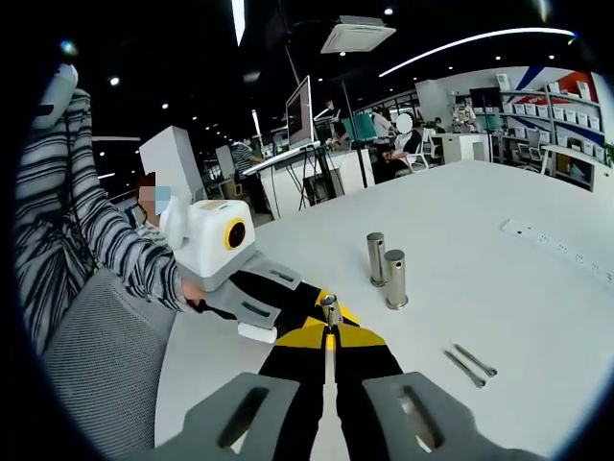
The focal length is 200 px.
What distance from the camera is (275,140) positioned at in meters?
4.49

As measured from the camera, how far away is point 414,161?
7.178ft

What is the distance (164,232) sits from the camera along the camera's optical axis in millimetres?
129

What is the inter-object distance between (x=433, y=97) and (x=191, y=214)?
607.3 cm

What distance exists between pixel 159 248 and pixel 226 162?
511.8 cm

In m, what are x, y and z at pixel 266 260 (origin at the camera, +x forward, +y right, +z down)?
(0.211, -0.056, 0.027)

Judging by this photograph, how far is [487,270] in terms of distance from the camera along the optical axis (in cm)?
19.3

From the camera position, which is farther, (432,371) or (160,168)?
(160,168)

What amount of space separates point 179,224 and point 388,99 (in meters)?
5.92

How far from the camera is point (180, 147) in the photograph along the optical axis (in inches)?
119.17

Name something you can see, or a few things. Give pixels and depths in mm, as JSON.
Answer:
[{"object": "held pin", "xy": [330, 312], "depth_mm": 155}]

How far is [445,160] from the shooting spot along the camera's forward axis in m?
2.76

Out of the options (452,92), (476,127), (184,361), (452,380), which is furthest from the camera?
(452,92)

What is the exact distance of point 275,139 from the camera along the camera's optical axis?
4.49m

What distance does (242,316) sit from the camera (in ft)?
0.49

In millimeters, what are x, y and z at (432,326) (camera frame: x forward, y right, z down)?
(164, 111, 90)

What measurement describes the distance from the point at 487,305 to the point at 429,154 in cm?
363.0

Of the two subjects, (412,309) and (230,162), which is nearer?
(412,309)
